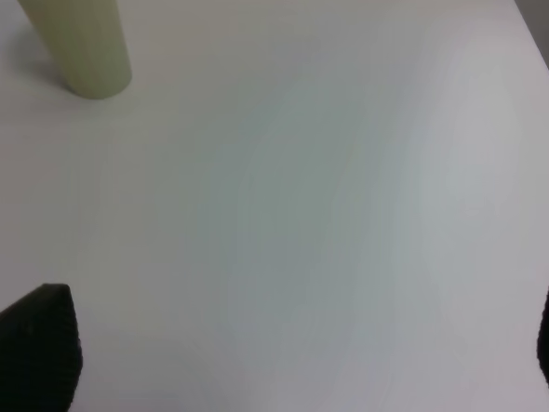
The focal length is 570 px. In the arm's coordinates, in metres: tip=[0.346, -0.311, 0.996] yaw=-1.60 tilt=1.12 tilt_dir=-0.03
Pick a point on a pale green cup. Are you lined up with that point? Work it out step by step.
Pale green cup: pixel (75, 31)
Spot straight below the gripper: below the picture
Error right in the picture ≈ -0.134 m
Error up in the picture ≈ 0.256 m
Picture right, in the arm's axes = (cos(yaw), sin(yaw)) = (cos(-1.60), sin(-1.60)) = (-0.029, -1.000)
Picture up, in the arm's axes = (-sin(yaw), cos(yaw)) = (1.000, -0.029)
Move = error right × picture right + error up × picture up = -0.134 × (-0.029, -1.000) + 0.256 × (1.000, -0.029) = (0.260, 0.127) m
New position = tip + move = (0.346, -0.311) + (0.260, 0.127) = (0.606, -0.184) m
Length of the move = √(0.260² + 0.127²) = 0.289 m
Lined up (within 0.02 m)? 0.289 ≥ 0.02, so no
